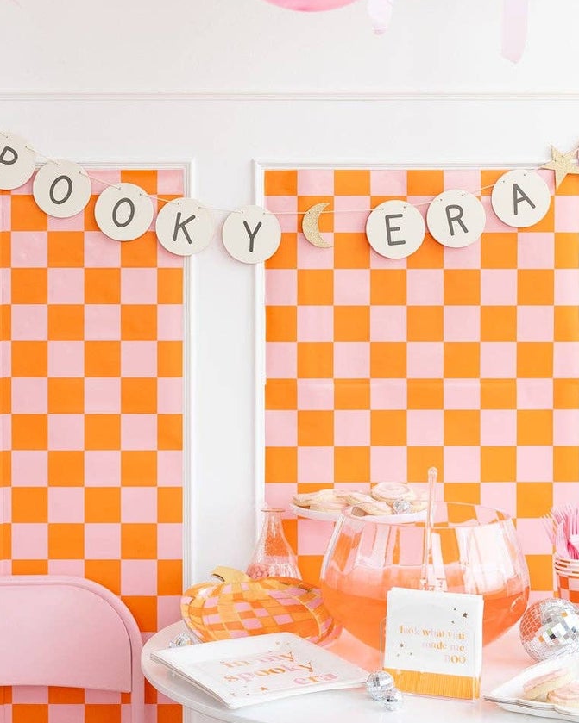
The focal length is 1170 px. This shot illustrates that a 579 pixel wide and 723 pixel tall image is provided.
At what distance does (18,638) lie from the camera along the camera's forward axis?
2265 mm

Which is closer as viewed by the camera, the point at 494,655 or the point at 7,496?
the point at 494,655

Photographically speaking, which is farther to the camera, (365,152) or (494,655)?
(365,152)

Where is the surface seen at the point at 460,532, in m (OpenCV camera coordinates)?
(0.26, 0.27, 1.81)

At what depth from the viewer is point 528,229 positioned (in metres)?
2.47

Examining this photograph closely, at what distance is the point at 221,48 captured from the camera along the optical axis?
2.44 m

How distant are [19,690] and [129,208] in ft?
3.32

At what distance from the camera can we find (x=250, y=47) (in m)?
2.44

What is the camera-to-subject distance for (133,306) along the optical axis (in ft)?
7.88

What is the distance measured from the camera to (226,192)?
7.96 ft

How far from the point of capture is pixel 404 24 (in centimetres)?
246

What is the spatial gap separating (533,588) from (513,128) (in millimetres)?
935

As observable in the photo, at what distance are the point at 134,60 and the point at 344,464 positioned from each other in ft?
3.01

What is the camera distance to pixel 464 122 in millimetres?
2466

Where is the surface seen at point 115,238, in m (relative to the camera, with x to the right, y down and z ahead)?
(-0.35, -0.25, 2.39)

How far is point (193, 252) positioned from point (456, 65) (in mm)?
648

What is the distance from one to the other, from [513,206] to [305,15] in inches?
22.3

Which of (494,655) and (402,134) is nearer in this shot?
(494,655)

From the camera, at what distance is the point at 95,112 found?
95.0 inches

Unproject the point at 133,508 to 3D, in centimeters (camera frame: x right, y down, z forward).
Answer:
(-32, 30, 238)

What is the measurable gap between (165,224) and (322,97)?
16.0 inches
